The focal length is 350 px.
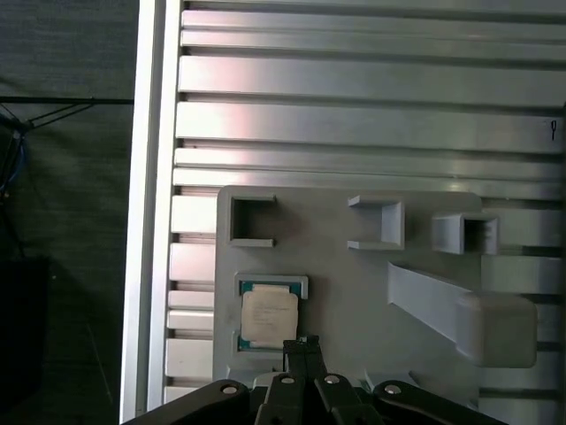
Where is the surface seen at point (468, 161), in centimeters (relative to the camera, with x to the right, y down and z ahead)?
(15.8, -4.6, 29.6)

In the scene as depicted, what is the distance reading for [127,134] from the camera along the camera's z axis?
1170 mm

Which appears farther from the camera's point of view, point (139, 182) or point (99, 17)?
point (99, 17)

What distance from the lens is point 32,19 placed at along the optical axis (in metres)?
1.195

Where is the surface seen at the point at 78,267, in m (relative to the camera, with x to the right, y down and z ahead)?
(-0.669, 0.170, 1.147)

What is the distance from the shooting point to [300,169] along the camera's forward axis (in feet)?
0.973

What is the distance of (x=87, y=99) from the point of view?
41.01 inches

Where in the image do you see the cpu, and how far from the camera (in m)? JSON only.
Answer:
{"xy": [270, 317], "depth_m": 0.269}

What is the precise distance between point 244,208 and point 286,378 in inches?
7.42

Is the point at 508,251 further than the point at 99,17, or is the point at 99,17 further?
the point at 99,17

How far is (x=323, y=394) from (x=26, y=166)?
1389mm

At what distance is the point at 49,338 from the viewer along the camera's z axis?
1136mm

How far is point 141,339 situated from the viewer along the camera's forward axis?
0.293 meters

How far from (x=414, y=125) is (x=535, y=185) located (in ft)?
0.377

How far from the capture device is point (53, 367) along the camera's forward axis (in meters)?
1.132

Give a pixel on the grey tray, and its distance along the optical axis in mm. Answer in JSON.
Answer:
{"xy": [354, 293], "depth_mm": 286}

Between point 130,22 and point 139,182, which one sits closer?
point 139,182

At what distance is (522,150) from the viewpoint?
0.969 feet

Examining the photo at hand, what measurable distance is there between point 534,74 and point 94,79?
1278 mm
